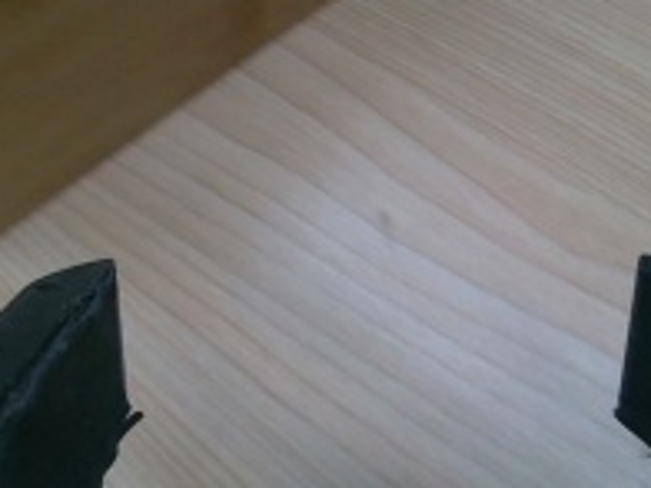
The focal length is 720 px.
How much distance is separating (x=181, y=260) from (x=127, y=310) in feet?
0.051

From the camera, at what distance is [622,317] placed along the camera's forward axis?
0.499 feet

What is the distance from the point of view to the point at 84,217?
0.528 feet

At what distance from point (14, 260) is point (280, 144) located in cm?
6.6

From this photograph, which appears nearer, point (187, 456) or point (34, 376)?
point (34, 376)

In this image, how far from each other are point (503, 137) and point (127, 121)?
9.0 cm

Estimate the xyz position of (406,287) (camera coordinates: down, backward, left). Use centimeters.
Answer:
(0.9, -15.4, -1.7)

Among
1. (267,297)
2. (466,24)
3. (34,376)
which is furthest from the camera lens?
(466,24)

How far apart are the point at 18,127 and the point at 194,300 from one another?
49 millimetres

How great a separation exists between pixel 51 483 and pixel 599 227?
0.131 metres

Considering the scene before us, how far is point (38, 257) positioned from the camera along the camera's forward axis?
15.5 cm

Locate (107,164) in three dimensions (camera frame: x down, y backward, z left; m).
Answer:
(-0.019, -0.169, 0.051)

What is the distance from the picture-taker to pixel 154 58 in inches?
6.35

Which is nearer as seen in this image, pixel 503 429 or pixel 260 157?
pixel 503 429

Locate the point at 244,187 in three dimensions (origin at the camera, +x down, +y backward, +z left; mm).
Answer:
(-13, -167, 19)

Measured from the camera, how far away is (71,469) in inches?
3.05

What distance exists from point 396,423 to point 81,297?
2.93 inches

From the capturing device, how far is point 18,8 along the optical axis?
126mm

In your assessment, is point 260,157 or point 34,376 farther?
point 260,157

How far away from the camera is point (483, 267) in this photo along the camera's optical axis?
0.517 ft

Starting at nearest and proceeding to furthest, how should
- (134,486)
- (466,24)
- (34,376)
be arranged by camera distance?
(34,376)
(134,486)
(466,24)

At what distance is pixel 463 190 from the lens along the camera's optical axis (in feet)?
0.552

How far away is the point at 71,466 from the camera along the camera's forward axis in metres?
0.078
